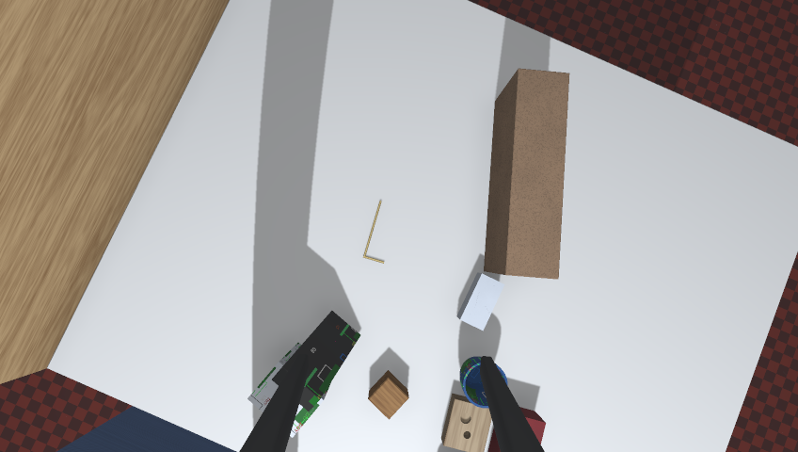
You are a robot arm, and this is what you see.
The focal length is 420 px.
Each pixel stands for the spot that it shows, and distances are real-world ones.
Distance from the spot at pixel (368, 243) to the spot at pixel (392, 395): 20.1 cm
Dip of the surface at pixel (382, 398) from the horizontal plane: 0 degrees
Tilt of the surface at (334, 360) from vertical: 22 degrees
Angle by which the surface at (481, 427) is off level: 0 degrees
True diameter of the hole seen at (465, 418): 1.4 cm
